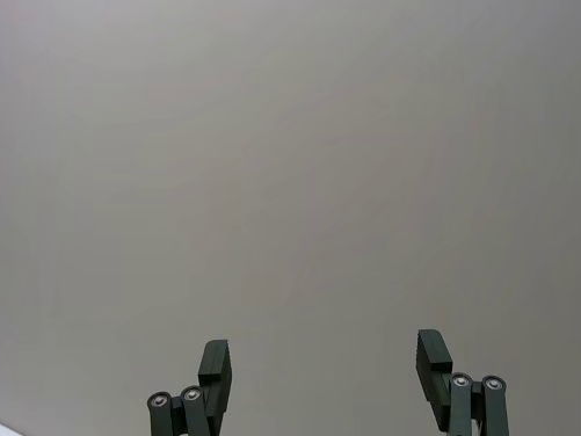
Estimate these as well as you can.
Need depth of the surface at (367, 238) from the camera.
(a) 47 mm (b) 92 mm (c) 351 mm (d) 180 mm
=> (c)
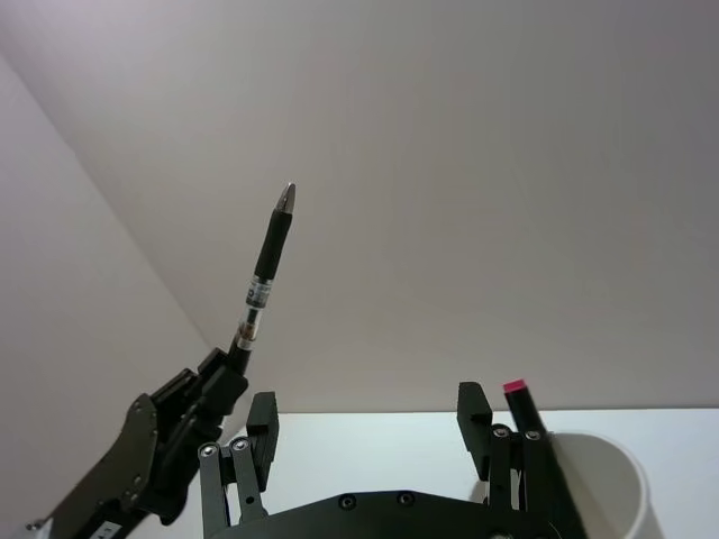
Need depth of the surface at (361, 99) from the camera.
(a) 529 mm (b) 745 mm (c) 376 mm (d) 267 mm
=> (c)
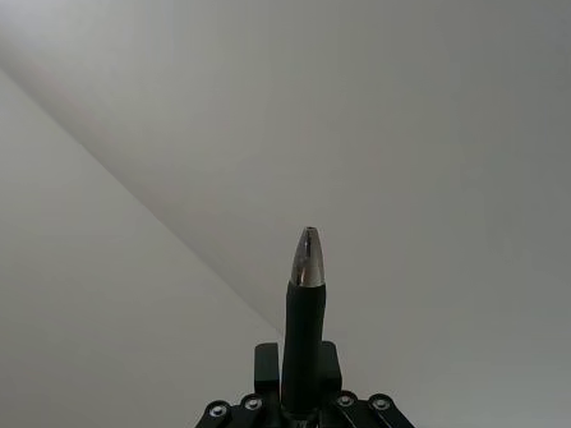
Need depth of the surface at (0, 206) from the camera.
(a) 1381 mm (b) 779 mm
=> (b)
